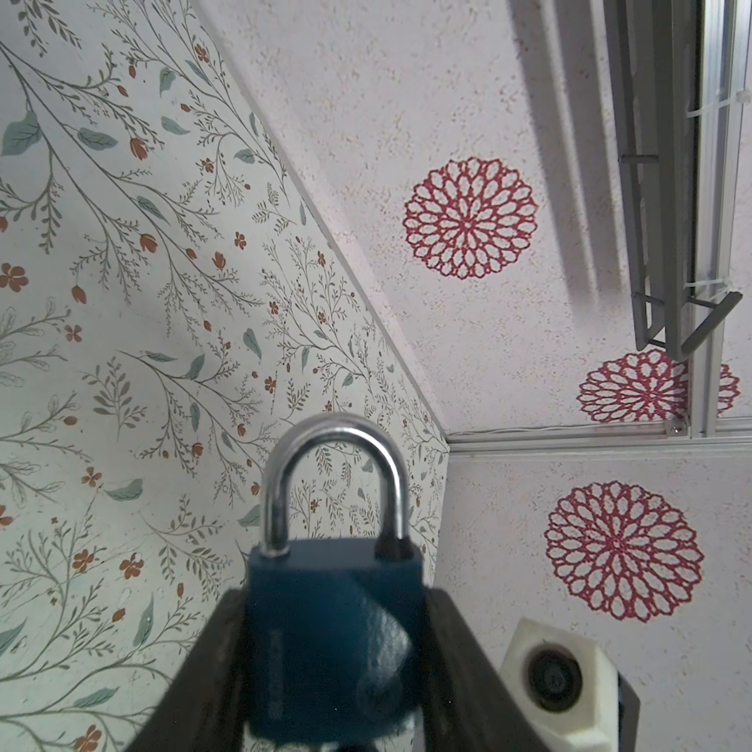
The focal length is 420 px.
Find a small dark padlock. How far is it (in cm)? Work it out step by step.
Position in the image: (334, 606)
Edge pixels: (248, 578), (422, 578)
Size in pixels = 422 - 248 = 174 px
True size ~ 3.4 cm
Distance = focal length * true size / size in pixels = 420 * 3.4 / 174 = 8.2 cm
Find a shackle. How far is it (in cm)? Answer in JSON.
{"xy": [330, 427], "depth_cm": 8.4}
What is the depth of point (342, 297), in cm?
58.7
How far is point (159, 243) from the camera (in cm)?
35.6
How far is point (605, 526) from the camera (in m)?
0.690
